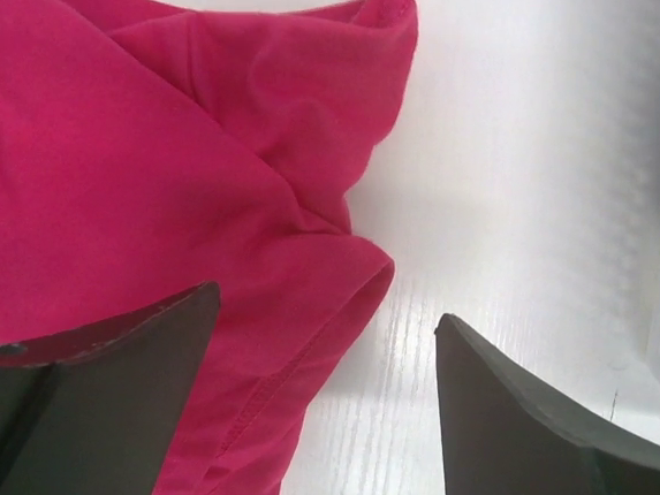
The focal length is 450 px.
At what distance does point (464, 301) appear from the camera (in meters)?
0.210

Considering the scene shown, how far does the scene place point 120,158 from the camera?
0.178 metres

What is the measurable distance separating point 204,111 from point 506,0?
151 millimetres

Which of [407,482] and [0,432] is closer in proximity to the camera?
[0,432]

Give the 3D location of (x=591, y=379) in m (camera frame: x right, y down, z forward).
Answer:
(0.128, 0.065, 0.217)

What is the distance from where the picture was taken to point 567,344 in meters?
0.216

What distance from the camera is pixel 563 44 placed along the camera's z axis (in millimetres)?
217

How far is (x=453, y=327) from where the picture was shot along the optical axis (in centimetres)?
13.8

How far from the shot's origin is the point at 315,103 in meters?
0.177

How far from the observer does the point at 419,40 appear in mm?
209

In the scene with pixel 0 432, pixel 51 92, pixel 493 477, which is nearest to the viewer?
pixel 0 432

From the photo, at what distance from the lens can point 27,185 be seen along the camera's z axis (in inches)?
6.92

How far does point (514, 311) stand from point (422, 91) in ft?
0.367

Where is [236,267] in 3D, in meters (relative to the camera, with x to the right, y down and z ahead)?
(-0.038, 0.008, 0.182)

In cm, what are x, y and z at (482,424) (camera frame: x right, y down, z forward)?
(3.7, 4.3, 10.6)

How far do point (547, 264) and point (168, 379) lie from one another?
7.03 inches

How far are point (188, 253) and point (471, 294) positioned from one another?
0.129 metres

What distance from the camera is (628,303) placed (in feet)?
0.718

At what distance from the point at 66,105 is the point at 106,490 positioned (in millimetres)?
148

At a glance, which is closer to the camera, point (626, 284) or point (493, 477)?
point (493, 477)

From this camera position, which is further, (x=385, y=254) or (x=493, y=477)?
(x=385, y=254)

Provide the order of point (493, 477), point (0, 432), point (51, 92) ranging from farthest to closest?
point (51, 92) > point (493, 477) > point (0, 432)

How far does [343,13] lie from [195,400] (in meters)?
0.170
